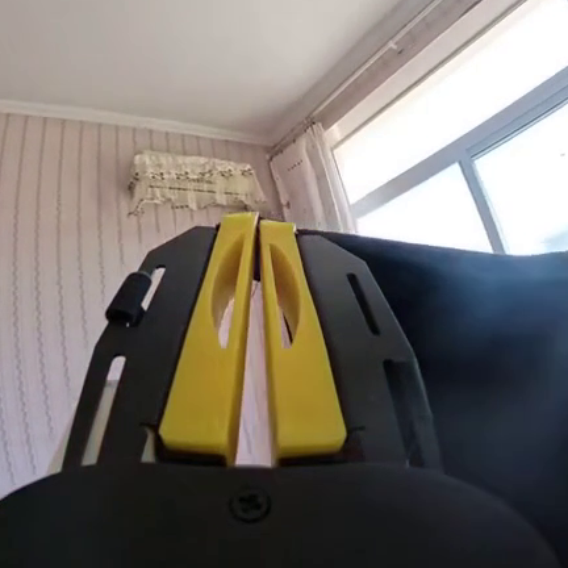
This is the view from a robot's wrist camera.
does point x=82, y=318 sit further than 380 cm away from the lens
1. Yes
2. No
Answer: 2
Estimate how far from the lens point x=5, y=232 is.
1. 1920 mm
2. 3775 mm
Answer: 1
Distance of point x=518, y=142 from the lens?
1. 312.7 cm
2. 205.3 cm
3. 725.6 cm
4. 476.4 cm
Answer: 2
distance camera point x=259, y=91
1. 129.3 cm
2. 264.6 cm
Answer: 2
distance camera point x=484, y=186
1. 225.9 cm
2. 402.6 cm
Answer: 1
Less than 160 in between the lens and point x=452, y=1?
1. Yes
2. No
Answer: 1
